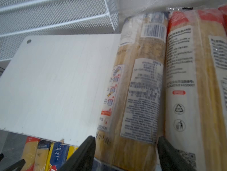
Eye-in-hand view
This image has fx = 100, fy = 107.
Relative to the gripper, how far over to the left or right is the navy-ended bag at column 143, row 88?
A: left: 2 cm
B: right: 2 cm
B
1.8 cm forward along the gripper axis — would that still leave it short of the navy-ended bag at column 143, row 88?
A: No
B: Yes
B
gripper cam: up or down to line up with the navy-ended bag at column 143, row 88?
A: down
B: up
B
